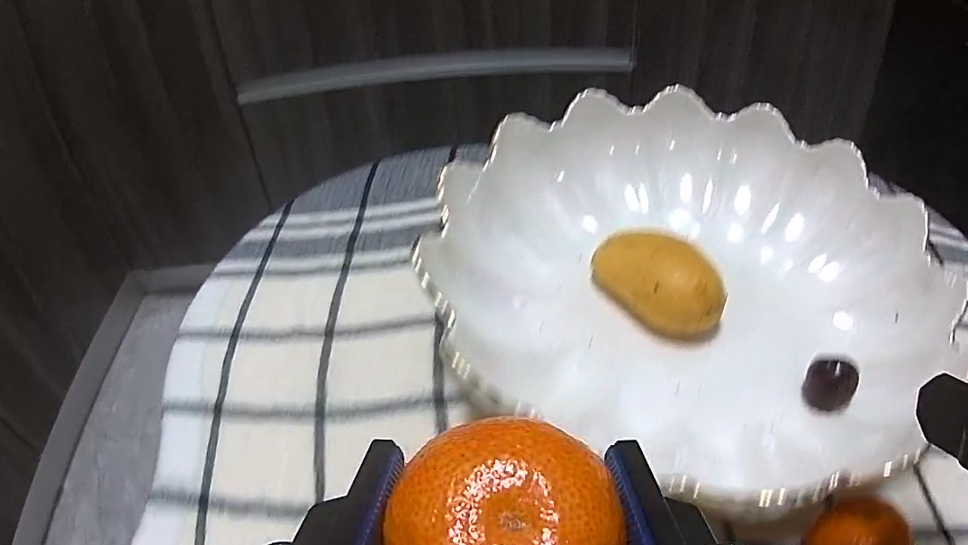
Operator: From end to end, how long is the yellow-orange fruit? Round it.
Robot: The estimated length of the yellow-orange fruit is 0.08 m.
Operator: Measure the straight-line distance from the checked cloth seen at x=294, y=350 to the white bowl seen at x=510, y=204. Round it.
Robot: Measured point to point, the checked cloth and the white bowl are 0.15 m apart.
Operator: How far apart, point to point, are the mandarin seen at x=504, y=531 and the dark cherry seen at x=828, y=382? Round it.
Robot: The actual distance between the mandarin and the dark cherry is close to 0.22 m.
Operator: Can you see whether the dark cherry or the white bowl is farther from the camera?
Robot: Comparing the dark cherry with the white bowl, the object at greater depth is the white bowl.
